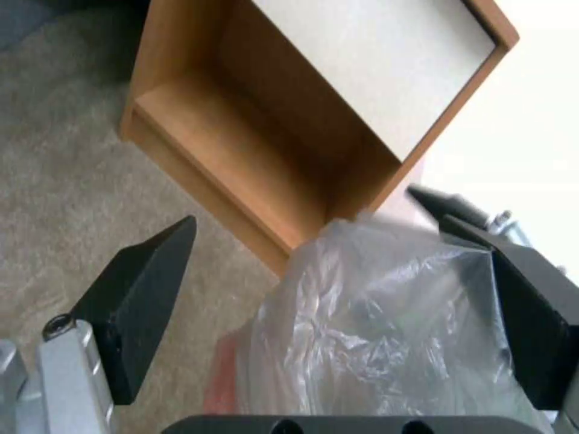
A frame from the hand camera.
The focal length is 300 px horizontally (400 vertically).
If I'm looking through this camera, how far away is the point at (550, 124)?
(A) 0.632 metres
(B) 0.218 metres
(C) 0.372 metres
A
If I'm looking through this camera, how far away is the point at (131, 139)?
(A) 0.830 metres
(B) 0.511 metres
B
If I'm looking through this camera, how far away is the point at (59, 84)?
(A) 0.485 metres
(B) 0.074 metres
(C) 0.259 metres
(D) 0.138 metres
A
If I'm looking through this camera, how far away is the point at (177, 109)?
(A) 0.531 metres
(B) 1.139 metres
A
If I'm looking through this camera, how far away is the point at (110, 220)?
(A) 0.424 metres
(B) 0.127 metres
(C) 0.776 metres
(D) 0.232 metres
A
